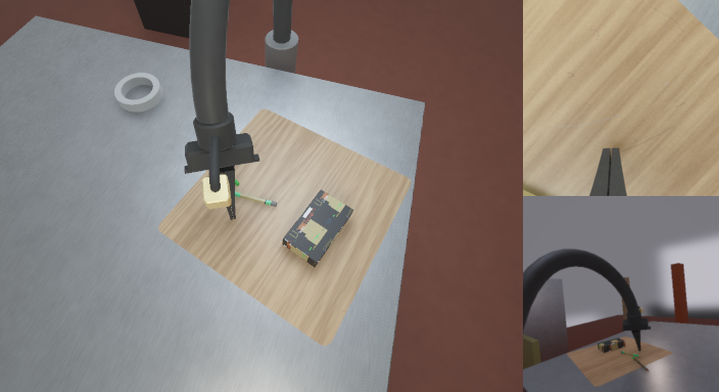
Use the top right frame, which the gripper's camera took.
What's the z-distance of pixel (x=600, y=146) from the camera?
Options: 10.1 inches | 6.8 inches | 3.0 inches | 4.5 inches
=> 6.8 inches
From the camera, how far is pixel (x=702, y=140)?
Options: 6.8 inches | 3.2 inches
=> 6.8 inches
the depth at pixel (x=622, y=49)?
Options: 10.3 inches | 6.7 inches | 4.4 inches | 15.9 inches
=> 6.7 inches
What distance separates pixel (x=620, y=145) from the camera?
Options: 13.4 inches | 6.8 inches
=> 6.8 inches
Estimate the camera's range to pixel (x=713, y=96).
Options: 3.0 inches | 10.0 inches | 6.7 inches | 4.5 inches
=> 6.7 inches
